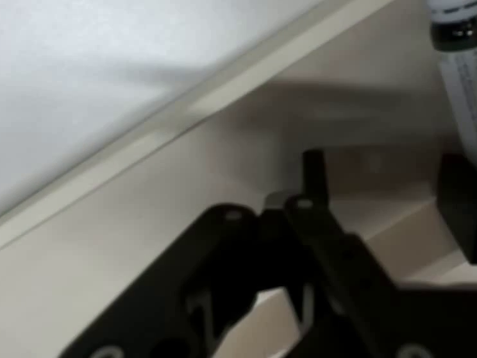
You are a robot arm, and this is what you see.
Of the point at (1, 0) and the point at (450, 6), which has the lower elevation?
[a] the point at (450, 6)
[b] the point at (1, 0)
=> [b]
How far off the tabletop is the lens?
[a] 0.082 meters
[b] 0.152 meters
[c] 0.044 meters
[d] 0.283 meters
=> [b]
